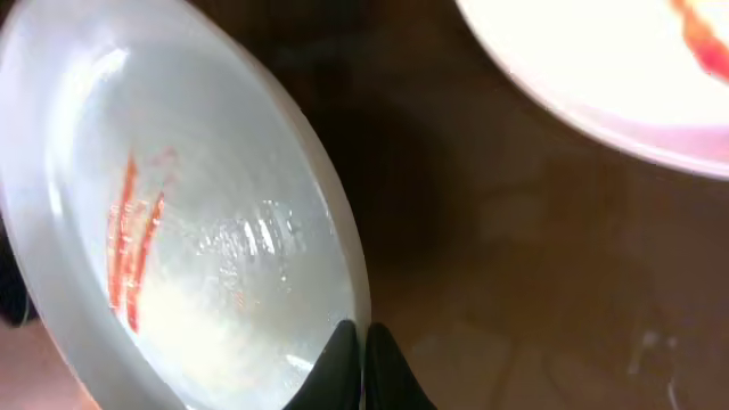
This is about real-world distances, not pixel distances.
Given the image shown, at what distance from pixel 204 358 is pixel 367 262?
81 mm

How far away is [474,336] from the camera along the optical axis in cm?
13.9

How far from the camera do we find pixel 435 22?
140mm

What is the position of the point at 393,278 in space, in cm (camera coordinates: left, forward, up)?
(-1.3, 15.4, -3.1)

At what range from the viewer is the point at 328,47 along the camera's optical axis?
0.535 feet

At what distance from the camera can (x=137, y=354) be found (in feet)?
0.582

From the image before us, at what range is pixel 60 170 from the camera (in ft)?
0.556

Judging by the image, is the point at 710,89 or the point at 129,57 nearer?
the point at 710,89

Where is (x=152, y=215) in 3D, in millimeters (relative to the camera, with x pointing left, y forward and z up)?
(89, 157, -5)

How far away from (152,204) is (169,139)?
3.1cm

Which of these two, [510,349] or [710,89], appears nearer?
[710,89]

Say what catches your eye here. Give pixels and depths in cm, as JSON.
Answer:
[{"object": "plate", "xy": [205, 228], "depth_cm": 14.5}]

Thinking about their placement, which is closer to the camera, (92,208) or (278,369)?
(278,369)

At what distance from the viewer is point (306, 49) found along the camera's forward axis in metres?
0.169

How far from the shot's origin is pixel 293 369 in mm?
134

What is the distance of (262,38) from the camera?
18.1 cm

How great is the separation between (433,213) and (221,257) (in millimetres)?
84

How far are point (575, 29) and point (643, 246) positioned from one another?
0.234 ft
